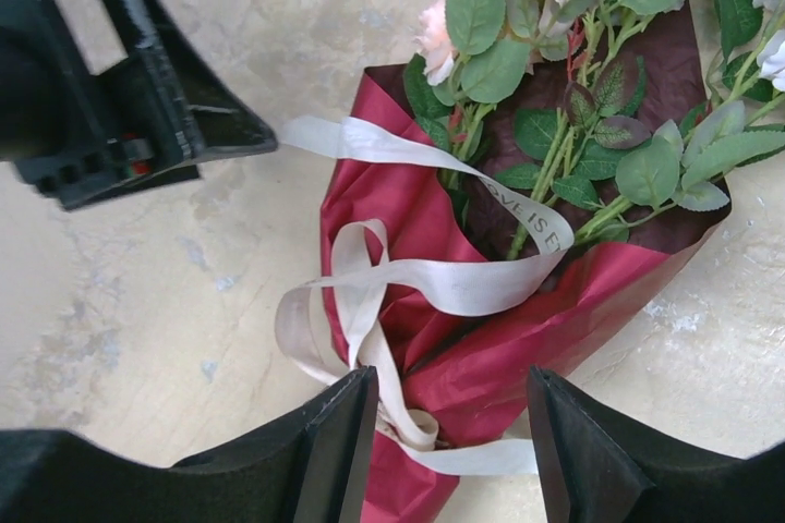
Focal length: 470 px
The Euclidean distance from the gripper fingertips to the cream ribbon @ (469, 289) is 3.1 inches.
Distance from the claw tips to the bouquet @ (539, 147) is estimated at 7.4 inches.
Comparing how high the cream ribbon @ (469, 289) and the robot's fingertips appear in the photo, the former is higher.
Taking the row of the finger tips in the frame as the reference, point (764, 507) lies below it.
